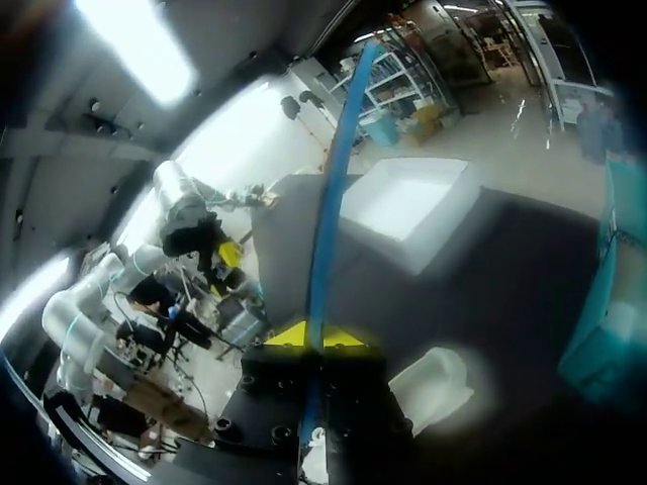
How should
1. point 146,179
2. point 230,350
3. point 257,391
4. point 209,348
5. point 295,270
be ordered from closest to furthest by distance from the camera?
point 257,391 < point 295,270 < point 230,350 < point 209,348 < point 146,179

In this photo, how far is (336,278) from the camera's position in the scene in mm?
586

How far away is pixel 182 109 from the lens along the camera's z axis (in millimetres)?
3104

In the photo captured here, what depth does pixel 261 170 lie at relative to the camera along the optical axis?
13.799 ft

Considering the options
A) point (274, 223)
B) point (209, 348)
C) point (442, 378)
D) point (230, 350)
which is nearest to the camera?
point (442, 378)

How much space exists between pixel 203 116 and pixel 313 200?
3964 mm

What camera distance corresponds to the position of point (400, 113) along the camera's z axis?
3210 mm

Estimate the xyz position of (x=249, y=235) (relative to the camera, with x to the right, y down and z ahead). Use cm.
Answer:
(-159.1, -21.1, 486.7)

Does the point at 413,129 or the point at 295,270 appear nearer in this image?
the point at 295,270

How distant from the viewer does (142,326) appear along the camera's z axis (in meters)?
2.45

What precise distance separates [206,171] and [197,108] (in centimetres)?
143.2

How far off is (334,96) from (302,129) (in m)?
1.22

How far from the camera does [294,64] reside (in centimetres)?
361.5

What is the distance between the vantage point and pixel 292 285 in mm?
708

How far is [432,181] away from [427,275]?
0.32 m

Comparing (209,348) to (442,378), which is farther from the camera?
(209,348)

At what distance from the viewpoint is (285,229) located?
1.16 metres

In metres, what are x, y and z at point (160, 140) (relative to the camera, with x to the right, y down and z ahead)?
(-3.235, -2.151, 3.144)

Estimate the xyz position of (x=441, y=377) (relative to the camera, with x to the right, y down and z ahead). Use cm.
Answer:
(14.6, 15.6, 18.3)

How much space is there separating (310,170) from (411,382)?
4825mm

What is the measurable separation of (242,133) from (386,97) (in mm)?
2915

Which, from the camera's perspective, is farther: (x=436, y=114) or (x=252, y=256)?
(x=252, y=256)

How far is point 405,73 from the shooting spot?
83.65 inches
